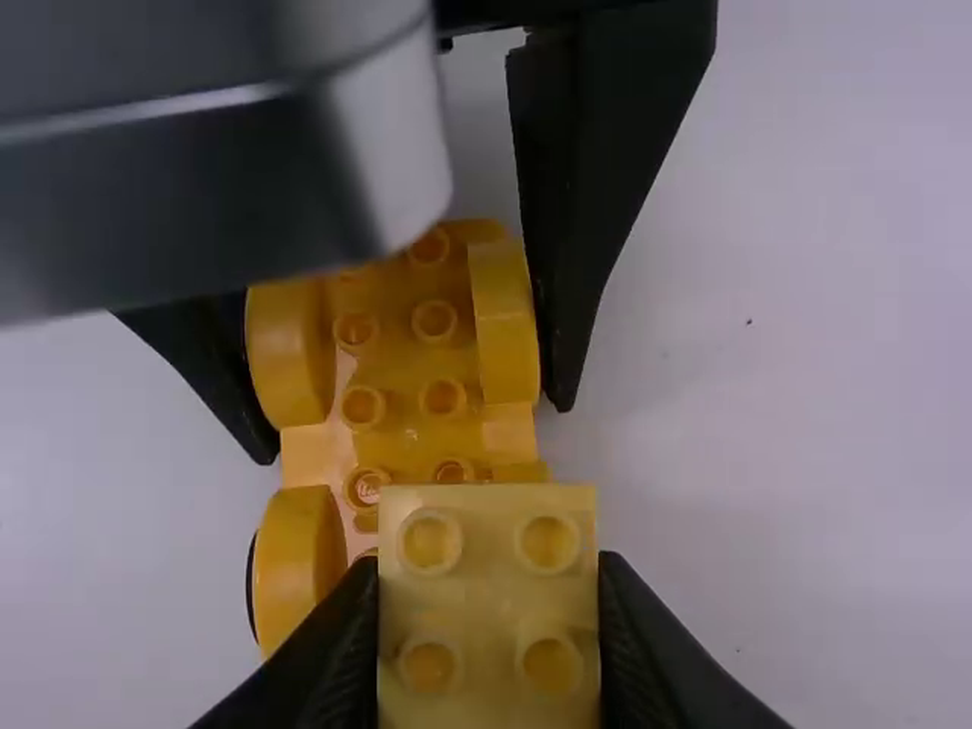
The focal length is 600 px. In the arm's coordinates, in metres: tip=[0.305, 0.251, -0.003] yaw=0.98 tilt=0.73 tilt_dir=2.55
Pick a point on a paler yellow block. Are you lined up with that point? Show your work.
Paler yellow block: at (488, 568)
Where the gripper would land if lowered vertically: (492, 589)
Gap right in the image ≈ -0.001 m
Gap up in the image ≈ 0.004 m
Image right, in the arm's axes = (cos(yaw), sin(yaw)) = (cos(0.98), sin(0.98)) = (0.557, 0.830)
Image up, in the arm's axes = (-sin(yaw), cos(yaw)) = (-0.830, 0.557)
Move = gap right * image right + gap up * image up = -0.001 * (0.557, 0.830) + 0.004 * (-0.830, 0.557) = (-0.004, 0.001) m
Goal = tip + move = (0.305, 0.251) + (-0.004, 0.001) = (0.301, 0.252) m
Distance to move = sqrt((-0.004)^2 + 0.001^2) = 0.004 m
Lined up (within 0.02 m)? 0.004 < 0.02, so yes
